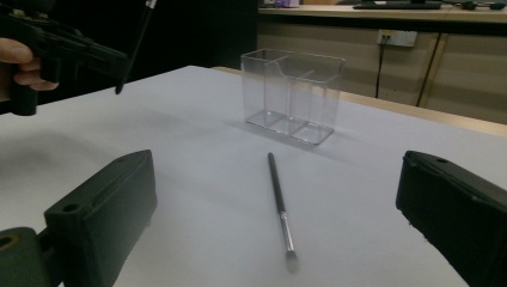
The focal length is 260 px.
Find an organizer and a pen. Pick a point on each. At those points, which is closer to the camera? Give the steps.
Organizer: pixel (291, 79), depth ≈ 31.7 cm
Pen: pixel (291, 257), depth ≈ 19.8 cm
Compare the depths: 19.8 < 31.7
Answer: pen
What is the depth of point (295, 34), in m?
1.584
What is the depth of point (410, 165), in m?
0.083
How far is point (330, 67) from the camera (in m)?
0.335
